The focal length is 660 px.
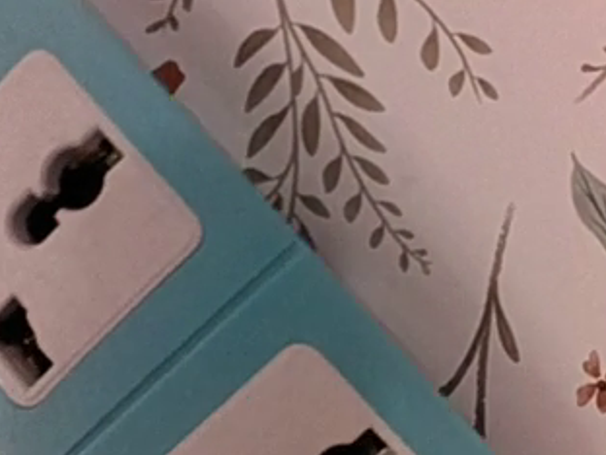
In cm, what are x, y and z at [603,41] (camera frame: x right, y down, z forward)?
(5.4, -3.5, 10.9)

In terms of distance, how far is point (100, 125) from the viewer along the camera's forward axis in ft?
0.25

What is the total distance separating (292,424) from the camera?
7.6cm

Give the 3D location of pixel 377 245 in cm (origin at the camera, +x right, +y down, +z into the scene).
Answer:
(1.2, 0.3, 10.8)

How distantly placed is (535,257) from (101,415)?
74mm

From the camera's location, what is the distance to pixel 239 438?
0.250ft

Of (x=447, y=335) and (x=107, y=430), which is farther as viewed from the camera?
(x=447, y=335)

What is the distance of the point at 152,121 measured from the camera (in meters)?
0.08

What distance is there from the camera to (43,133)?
7.7 cm

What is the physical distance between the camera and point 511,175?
10.8cm

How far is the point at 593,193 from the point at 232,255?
6.7cm

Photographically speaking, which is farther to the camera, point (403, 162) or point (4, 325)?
point (403, 162)

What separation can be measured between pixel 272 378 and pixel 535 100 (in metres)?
0.07

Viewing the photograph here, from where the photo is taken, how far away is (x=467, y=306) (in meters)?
0.11

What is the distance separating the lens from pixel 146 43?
0.359 feet

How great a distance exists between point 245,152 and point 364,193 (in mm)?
21

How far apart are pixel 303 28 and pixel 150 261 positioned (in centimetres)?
5.3

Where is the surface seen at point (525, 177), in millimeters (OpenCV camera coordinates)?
(38, -9, 108)

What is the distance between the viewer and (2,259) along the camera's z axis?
3.02 inches
